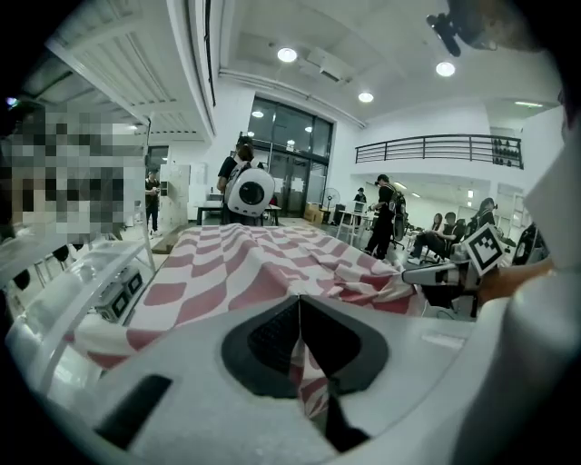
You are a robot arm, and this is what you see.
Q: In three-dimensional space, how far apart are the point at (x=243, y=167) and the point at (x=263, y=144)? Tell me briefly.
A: Straight line: 4.06 meters.
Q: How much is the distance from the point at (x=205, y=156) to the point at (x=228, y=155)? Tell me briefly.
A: It comes to 0.70 meters.
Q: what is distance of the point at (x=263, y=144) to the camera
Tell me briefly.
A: Estimated at 4.24 meters.
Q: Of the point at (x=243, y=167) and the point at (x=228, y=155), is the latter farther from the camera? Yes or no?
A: Yes
